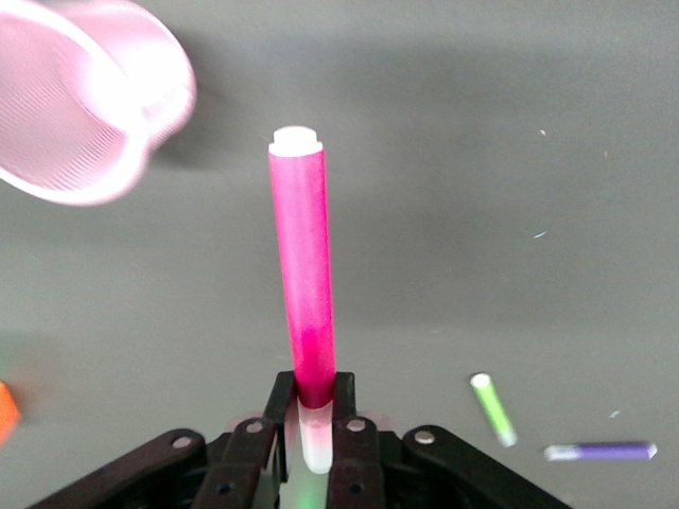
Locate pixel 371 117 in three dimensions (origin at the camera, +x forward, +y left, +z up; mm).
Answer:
(286, -20, 99)

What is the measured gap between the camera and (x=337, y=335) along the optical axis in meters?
0.402

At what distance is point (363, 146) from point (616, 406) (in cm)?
43.0

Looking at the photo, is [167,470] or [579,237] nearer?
[167,470]

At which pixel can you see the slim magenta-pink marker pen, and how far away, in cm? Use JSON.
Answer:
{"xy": [300, 276], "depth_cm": 12.4}

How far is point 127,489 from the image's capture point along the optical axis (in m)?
0.093

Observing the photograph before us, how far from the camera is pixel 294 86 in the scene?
0.898 feet

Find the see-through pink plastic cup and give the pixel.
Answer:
(80, 100)

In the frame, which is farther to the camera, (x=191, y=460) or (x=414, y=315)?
(x=414, y=315)

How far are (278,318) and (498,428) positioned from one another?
0.293 meters

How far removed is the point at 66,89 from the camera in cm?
26.3

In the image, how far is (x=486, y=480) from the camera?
92mm

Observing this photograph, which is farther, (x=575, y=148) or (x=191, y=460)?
(x=575, y=148)

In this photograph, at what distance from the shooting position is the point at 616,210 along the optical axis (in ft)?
1.081

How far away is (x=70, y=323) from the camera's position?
387mm

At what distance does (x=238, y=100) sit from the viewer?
27.8 centimetres

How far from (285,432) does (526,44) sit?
0.885 ft

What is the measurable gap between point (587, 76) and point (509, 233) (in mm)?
124

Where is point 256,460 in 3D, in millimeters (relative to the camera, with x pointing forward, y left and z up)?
(101, 21, -50)
